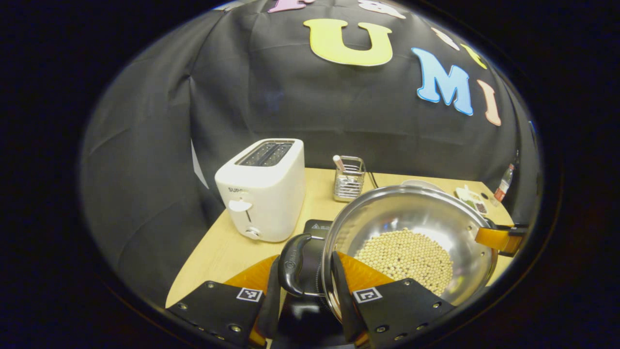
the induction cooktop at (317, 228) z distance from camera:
27.9cm
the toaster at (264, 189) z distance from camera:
21.4cm
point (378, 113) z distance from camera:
47.7cm
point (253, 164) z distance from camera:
25.7cm
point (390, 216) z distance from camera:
22.7cm
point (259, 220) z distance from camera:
24.9cm
